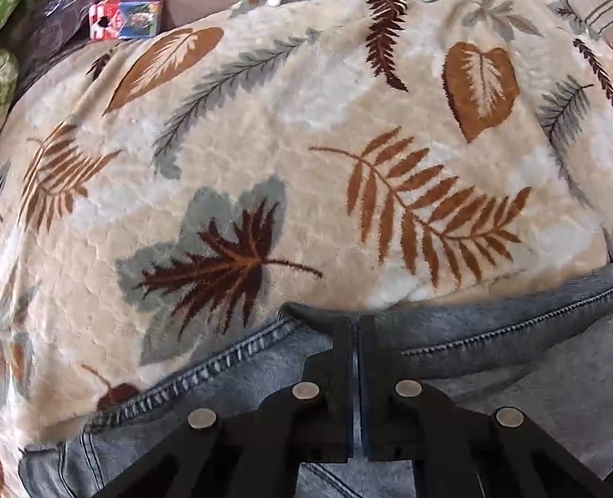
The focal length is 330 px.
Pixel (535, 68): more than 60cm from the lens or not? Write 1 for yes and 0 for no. 0
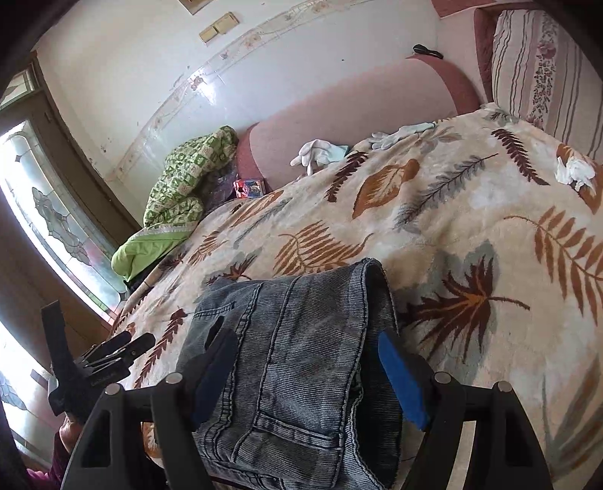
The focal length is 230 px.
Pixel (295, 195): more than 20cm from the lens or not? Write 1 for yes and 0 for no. 1
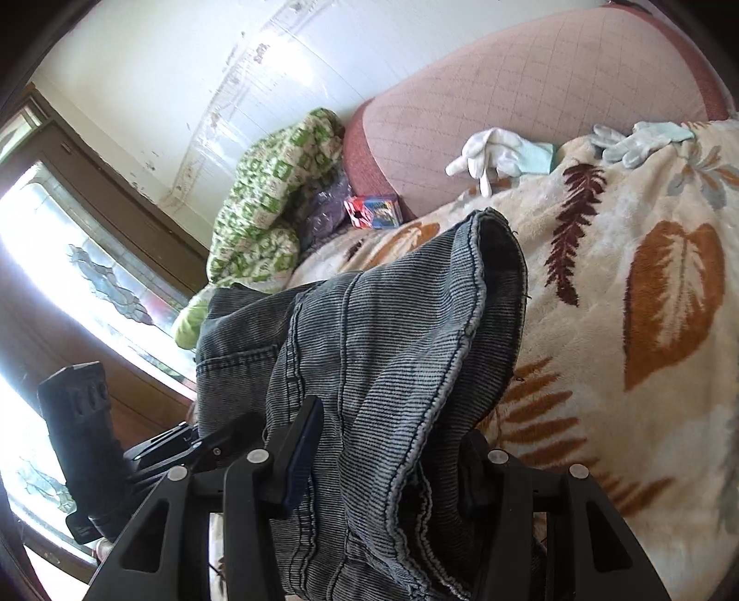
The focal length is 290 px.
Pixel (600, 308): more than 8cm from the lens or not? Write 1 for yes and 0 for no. 1
